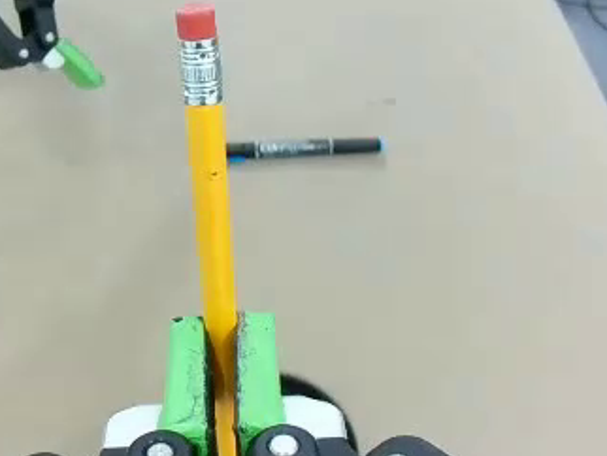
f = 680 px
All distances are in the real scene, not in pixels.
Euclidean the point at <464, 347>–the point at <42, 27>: 12.0 inches.
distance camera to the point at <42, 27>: 13.8 inches.
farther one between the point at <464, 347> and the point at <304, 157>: The point at <304, 157>.
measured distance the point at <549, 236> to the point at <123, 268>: 10.9 inches.
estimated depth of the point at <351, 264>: 16.8 inches.
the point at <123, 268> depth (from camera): 17.0 inches.
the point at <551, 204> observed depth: 17.4 inches.
